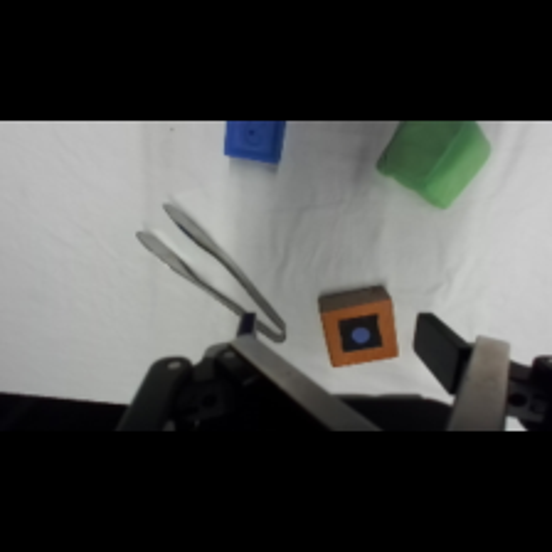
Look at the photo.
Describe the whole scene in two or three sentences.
A few objects are spread out on a white cloth: a blue block, a green block, an orange block with a dark square and a blue dot on its face, and a pair of metal tongs. The dark jaws of a gripper reach in from the bottom of the view.
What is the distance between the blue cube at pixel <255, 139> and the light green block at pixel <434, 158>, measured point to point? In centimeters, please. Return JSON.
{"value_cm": 18.3}
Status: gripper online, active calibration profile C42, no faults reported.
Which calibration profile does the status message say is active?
The active calibration profile is C42.
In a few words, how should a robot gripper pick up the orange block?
Grip it gently by opposite sides.
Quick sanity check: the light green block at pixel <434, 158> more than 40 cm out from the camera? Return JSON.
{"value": false}
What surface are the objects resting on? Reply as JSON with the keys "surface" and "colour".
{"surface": "cloth", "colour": "white"}
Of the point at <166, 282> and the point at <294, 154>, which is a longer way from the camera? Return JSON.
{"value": "point at <166, 282>"}
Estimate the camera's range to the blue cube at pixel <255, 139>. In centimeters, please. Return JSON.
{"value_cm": 29.2}
